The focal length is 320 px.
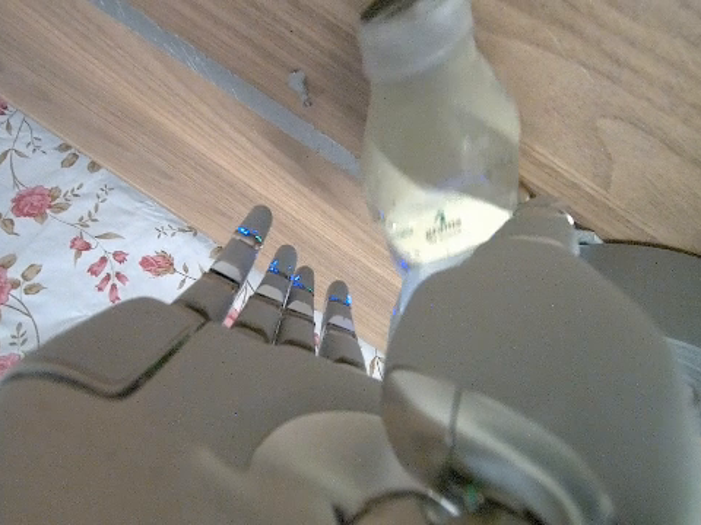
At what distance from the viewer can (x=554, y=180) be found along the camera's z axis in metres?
0.197

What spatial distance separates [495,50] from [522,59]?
12 millimetres

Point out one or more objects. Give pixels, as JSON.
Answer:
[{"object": "package", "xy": [434, 161]}]

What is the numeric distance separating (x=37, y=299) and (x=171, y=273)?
15.2cm

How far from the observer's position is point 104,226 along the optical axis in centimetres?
39.1

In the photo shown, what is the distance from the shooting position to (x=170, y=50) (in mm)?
223

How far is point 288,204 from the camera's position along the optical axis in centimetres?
30.6

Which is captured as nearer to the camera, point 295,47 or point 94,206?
point 295,47

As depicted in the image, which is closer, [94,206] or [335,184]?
[335,184]

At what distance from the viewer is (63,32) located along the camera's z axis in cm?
24.7

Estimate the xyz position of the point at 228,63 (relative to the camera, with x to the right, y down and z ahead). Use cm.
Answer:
(-8.4, -12.6, 21.4)

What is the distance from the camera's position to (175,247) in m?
0.417

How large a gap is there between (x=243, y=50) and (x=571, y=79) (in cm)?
17.9

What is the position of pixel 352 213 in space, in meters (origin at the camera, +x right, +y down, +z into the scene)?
(0.000, -0.039, 0.281)

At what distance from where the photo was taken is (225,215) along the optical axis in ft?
1.188

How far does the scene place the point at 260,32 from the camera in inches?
7.55

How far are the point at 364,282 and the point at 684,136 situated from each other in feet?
0.798

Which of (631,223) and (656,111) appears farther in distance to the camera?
(631,223)
